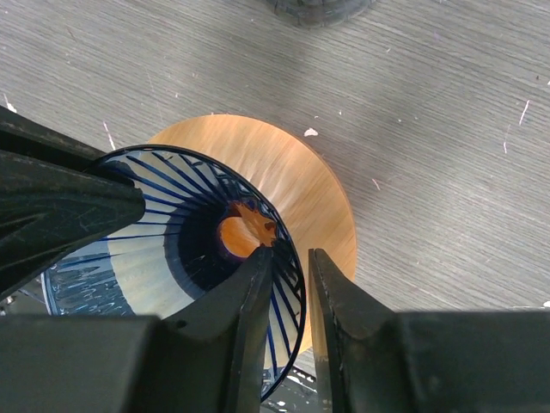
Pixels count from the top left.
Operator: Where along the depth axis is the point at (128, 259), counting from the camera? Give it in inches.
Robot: 6.4 in, roughly.
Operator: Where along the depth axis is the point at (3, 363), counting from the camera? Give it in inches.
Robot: 1.3 in, roughly.
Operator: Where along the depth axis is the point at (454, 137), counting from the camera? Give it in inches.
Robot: 10.5 in, roughly.
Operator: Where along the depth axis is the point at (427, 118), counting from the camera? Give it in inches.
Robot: 10.6 in, roughly.
